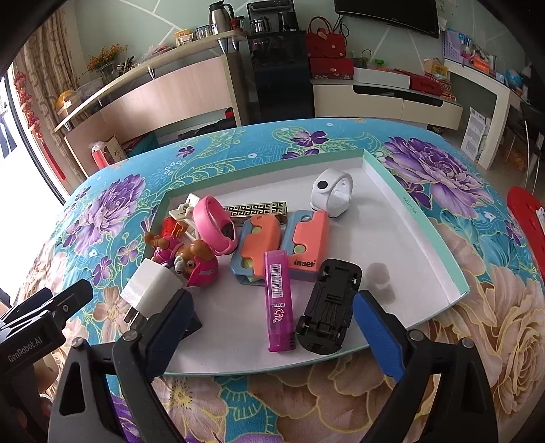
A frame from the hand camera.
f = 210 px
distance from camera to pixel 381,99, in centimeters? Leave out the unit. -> 102.5
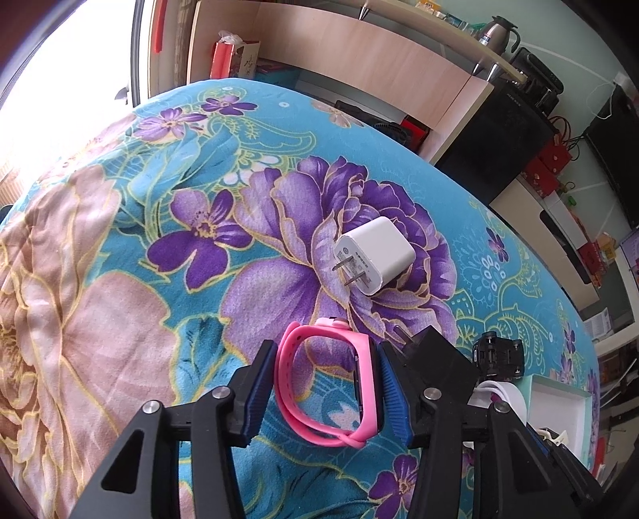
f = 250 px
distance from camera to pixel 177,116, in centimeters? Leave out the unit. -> 18.3
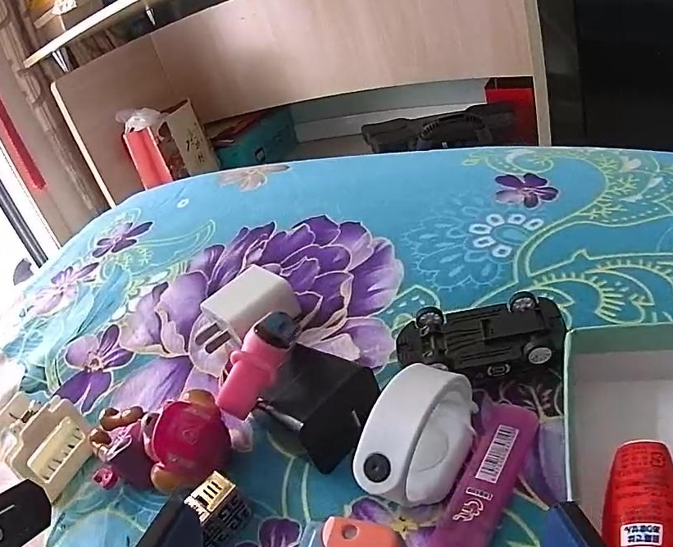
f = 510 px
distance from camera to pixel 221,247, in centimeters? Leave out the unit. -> 38.5
